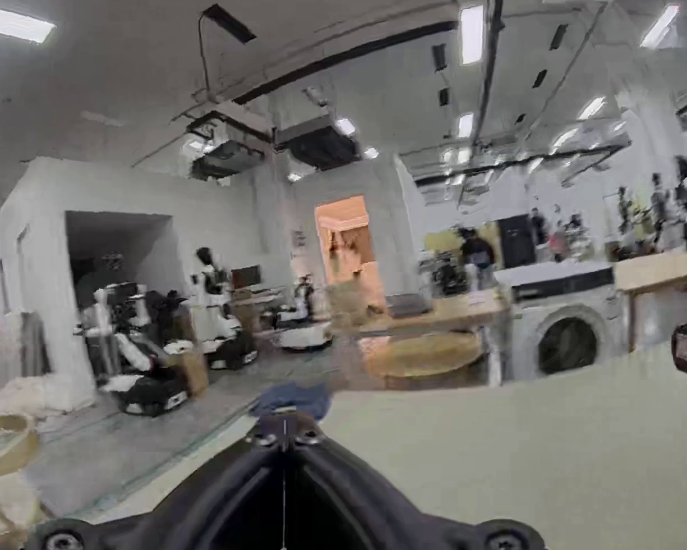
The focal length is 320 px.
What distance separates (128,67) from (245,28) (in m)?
2.143

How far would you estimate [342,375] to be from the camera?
9.505ft

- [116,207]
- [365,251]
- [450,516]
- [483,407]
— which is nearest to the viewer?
[450,516]

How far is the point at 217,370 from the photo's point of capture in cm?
358.0

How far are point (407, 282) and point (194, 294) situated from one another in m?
4.146

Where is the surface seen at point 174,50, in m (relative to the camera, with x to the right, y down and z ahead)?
(-2.614, -3.819, 3.934)

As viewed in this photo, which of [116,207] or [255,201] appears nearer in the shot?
[116,207]

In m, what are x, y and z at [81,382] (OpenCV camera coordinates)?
(-2.954, 1.286, 2.673)

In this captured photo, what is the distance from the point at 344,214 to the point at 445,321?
547.5 cm

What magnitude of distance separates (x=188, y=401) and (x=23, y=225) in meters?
3.159

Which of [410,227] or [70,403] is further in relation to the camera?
[410,227]

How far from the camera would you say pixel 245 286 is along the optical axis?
5.492 m

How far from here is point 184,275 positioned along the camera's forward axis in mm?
4599

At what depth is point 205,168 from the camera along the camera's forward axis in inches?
217.72

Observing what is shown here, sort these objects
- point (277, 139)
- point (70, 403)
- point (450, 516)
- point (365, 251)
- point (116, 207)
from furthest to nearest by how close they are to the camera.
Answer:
point (365, 251) > point (277, 139) > point (116, 207) > point (70, 403) > point (450, 516)

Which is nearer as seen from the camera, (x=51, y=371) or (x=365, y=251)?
(x=51, y=371)

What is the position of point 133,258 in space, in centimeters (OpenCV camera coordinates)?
(-364.1, -29.5, 473.2)

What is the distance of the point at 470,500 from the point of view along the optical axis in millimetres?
503

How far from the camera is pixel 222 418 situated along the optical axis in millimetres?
2268

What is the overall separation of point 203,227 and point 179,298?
163.9 cm

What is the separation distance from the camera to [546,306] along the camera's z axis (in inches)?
53.68

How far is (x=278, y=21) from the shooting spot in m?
4.089

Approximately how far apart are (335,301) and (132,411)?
7.214 ft
